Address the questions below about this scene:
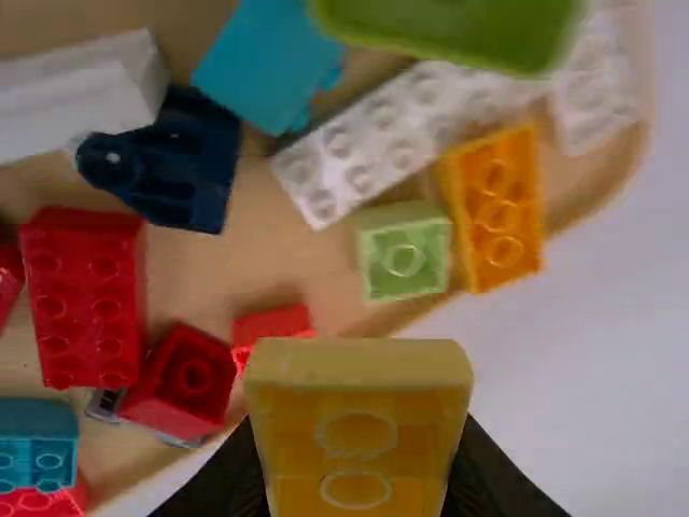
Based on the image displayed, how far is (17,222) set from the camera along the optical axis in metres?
0.143

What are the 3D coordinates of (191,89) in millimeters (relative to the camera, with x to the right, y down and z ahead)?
(-47, -49, 120)

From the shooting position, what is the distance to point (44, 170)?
0.450ft

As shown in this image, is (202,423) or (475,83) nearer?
(475,83)

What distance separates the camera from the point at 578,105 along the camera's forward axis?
157mm

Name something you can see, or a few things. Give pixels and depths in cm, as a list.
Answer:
- yellow brick [361, 420]: 6.6 cm
- orange brick [496, 210]: 16.2 cm
- long white brick [377, 140]: 14.6 cm
- light green brick [403, 250]: 15.9 cm

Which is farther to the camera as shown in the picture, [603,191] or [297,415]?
[603,191]

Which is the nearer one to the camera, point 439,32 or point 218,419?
point 439,32

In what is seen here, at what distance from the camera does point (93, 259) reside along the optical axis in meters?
0.134

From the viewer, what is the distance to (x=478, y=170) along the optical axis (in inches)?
5.94

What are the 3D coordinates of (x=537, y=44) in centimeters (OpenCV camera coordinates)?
(4.6, -5.5, 10.5)

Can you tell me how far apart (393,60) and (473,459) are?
123 millimetres

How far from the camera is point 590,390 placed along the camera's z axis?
0.274 m

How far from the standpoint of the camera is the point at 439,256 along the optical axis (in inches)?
6.34

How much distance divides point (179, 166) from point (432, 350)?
0.087 meters

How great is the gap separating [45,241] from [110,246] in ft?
0.059

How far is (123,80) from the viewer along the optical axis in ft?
0.315

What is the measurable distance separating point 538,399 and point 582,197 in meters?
0.139
